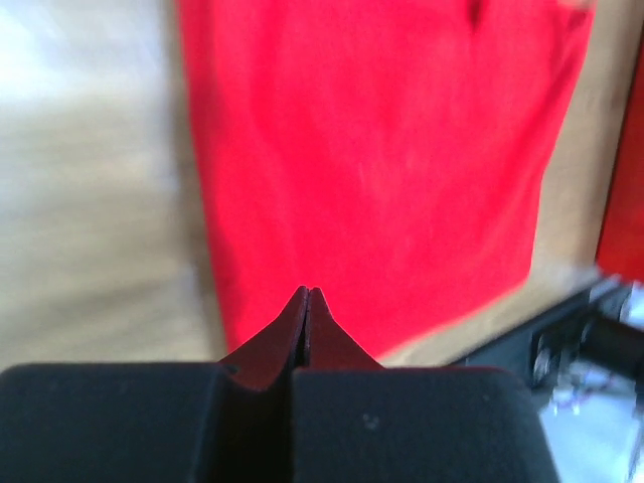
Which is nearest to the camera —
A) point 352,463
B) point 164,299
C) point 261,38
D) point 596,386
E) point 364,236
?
point 352,463

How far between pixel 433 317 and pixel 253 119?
18.7 cm

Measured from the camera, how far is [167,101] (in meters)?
0.155

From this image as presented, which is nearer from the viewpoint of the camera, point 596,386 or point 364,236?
point 364,236

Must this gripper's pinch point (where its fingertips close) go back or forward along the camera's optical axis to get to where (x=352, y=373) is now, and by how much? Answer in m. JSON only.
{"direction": "back", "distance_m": 0.117}

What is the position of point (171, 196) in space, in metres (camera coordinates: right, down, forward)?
(-0.065, -0.021, 0.166)

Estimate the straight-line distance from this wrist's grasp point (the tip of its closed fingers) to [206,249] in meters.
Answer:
0.060

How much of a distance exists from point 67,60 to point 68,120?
20 millimetres

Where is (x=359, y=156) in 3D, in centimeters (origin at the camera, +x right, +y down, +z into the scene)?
(1.8, -4.6, 20.1)

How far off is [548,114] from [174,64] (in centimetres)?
23.2

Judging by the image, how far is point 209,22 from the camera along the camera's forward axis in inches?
5.74

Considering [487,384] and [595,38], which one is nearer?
[487,384]

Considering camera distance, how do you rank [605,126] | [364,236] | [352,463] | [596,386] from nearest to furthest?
[352,463] < [364,236] < [605,126] < [596,386]

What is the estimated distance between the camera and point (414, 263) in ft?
0.810

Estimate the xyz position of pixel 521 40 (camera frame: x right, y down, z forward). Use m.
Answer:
(0.116, -0.121, 0.230)

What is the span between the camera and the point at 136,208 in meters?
0.160

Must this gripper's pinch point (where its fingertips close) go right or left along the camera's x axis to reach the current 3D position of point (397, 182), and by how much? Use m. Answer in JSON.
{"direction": "right", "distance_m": 0.047}

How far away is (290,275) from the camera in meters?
0.196

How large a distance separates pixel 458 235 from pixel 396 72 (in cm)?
11.4

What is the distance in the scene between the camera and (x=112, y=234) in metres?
0.157

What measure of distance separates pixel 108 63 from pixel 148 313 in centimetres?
10.1

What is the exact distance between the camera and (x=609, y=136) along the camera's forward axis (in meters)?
0.357

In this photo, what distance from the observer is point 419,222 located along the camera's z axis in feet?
0.782

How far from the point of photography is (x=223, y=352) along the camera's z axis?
20.0cm

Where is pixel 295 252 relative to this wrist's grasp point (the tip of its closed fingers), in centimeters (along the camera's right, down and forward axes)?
(-0.8, -1.6, 4.7)

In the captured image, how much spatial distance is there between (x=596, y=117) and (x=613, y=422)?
0.525m
